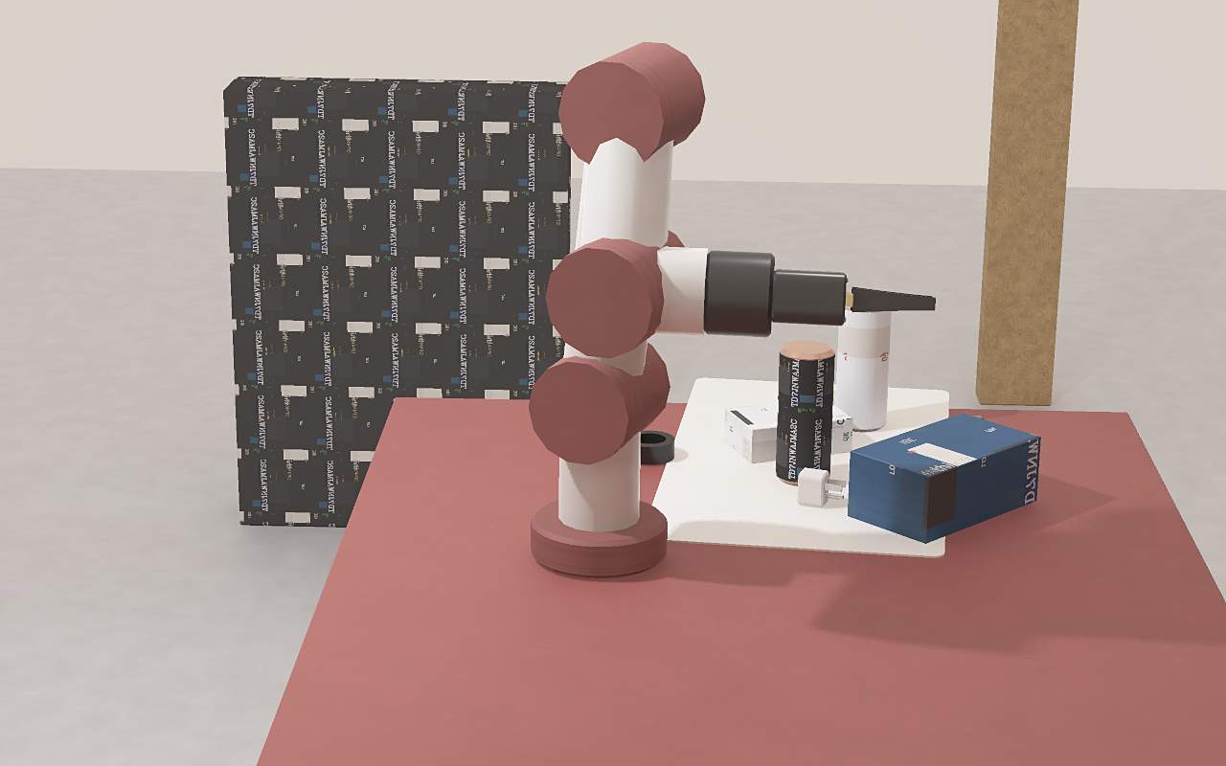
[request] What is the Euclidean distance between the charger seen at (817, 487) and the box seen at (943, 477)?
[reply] Best guess: 0.14 meters.
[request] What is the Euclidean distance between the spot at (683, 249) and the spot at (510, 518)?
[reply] Best guess: 0.39 meters.
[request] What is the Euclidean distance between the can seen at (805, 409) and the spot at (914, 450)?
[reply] Best guess: 0.12 meters.
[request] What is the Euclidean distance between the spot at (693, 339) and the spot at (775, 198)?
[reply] Best guess: 1.36 meters.
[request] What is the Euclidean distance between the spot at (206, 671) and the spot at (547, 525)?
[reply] Best guess: 1.72 meters.
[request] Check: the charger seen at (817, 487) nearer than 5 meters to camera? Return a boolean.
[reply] true
